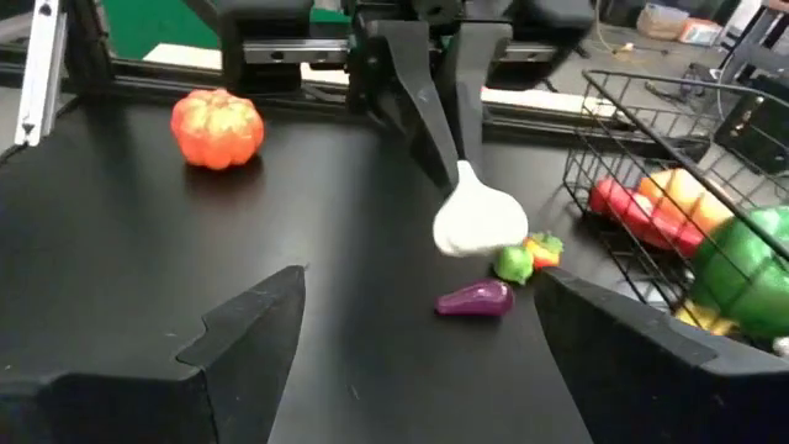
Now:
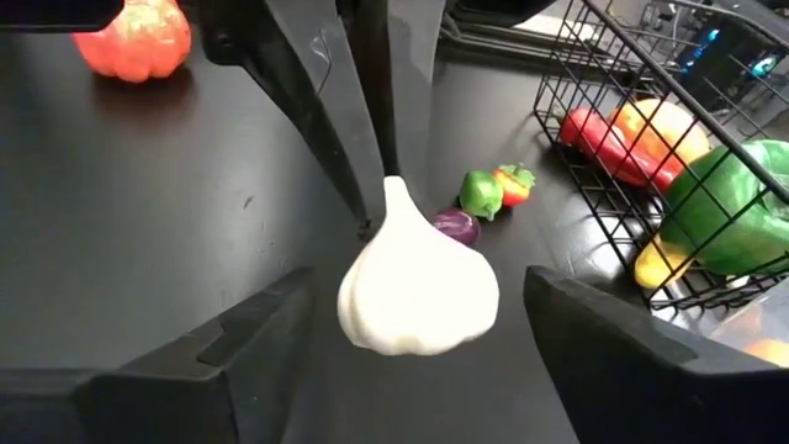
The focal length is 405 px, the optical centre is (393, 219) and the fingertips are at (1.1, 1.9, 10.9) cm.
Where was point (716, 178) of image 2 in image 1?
[731, 243]
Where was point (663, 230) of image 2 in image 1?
[692, 292]
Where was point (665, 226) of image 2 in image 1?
[692, 289]
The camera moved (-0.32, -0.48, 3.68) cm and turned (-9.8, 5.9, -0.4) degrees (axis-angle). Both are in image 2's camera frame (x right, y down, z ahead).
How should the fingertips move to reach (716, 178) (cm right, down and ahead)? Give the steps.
Match in image 1: (731, 243)
Lens distortion: small
With the camera's turn undone = (731, 243) rotated by (9.8, -5.9, 0.4) degrees = (667, 176)
Disparity in x = 667 - 716 = -49 px
Pixels from centre = 667 - 393 = 274 px
Depth = (focal length * move right - pixels from centre * move ahead) / disparity = (405 * (-0.32) - 274 * 3.68) / (-49) = (-129.6 - 1008.32) / (-49) = -1137.92 / (-49) = 23.2 cm
Right of the camera ≈ 18.8 cm
Down from the camera ≈ -2.4 cm
From the fingertips = (right, down, depth) - fingertips = (18.8, -2.4, 23.2) - (1.1, 1.9, 10.9) = (17.7, -4.3, 12.3) cm
Between the fingers? no
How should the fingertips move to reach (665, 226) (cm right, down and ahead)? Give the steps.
Match in image 1: (692, 289)
Lens distortion: small
With the camera's turn undone = (692, 289) rotated by (9.8, -5.9, 0.4) degrees = (628, 219)
Disparity in x = 628 - 665 = -37 px
Pixels from centre = 628 - 393 = 235 px
Depth = (focal length * move right - pixels from centre * move ahead) / disparity = (405 * (-0.32) - 235 * 3.68) / (-37) = (-129.6 - 864.8) / (-37) = -994.4 / (-37) = 26.9 cm
Right of the camera ≈ 18.3 cm
Down from the camera ≈ 0.5 cm
From the fingertips = (right, down, depth) - fingertips = (18.3, 0.5, 26.9) - (1.1, 1.9, 10.9) = (17.2, -1.4, 16.0) cm
Between the fingers? no
